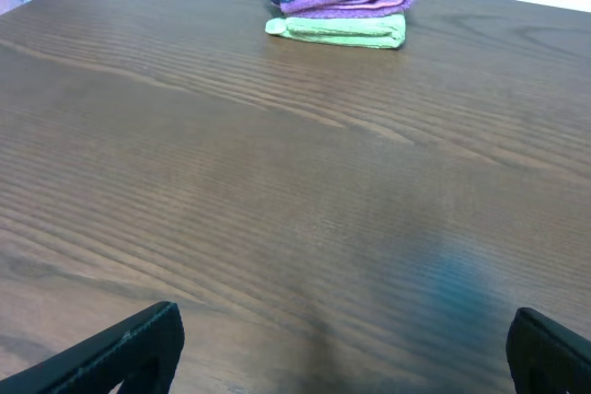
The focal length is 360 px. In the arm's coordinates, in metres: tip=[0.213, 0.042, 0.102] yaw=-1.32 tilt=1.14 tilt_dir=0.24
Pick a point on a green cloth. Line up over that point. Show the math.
Green cloth: pixel (363, 32)
Spot straight below the gripper: below the image
Offset right in the image ≈ 0.025 m
Offset up in the image ≈ 0.356 m
Image right, in the arm's axes = (cos(yaw), sin(yaw)) = (cos(-1.32), sin(-1.32)) = (0.248, -0.969)
Image up, in the arm's axes = (-sin(yaw), cos(yaw)) = (0.969, 0.248)
Move = offset right × image right + offset up × image up = 0.025 × (0.248, -0.969) + 0.356 × (0.969, 0.248) = (0.351, 0.064) m
Target = tip + move = (0.213, 0.042) + (0.351, 0.064) = (0.564, 0.106) m
Distance to move = √(0.351² + 0.064²) = 0.357 m
Lined up before moving (within 0.02 m)? 0.357 ≥ 0.02, so no
